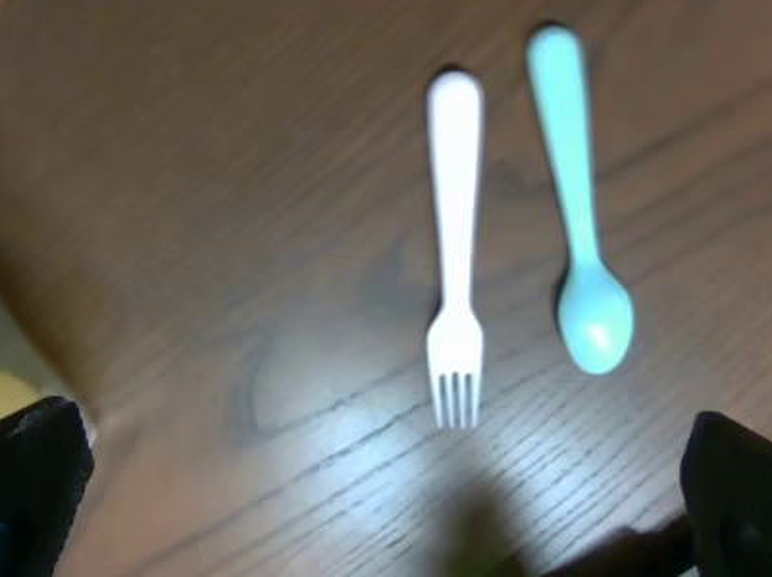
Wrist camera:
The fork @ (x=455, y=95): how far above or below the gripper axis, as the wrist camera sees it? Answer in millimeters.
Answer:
12 up
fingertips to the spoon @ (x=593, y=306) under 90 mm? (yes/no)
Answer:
no
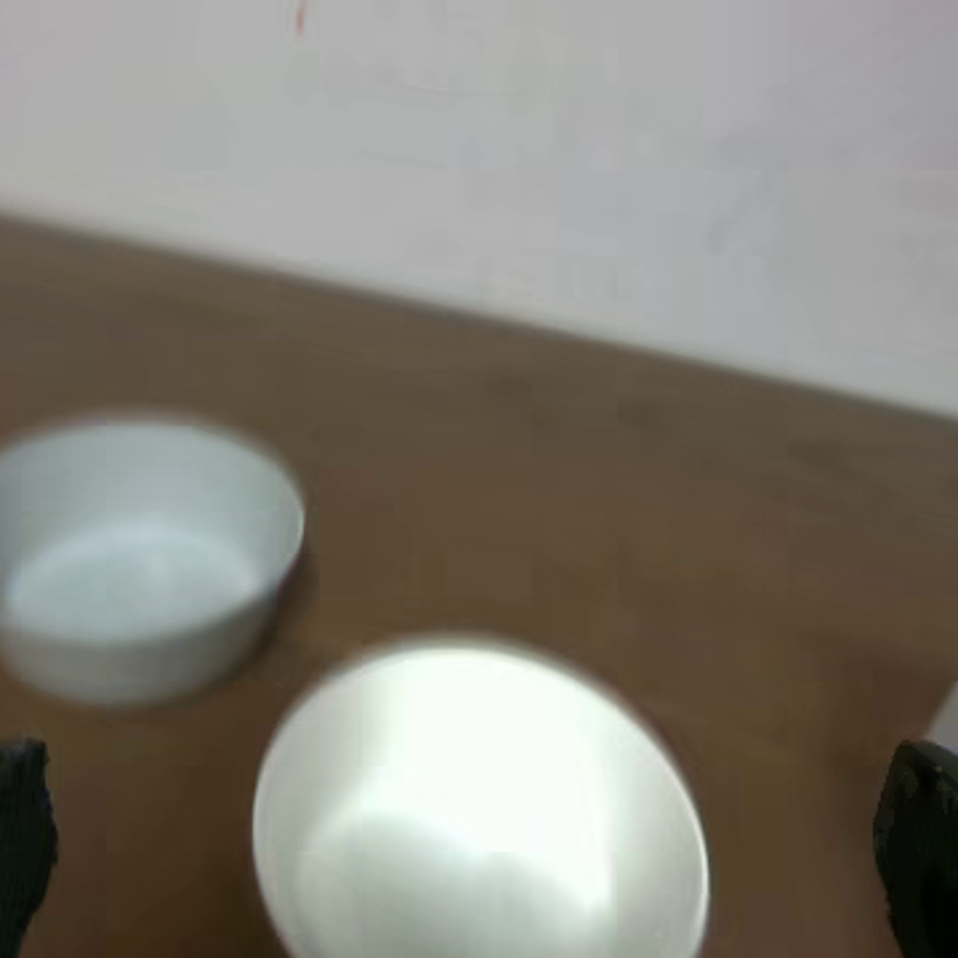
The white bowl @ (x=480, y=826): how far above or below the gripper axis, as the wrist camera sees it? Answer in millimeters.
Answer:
144 down
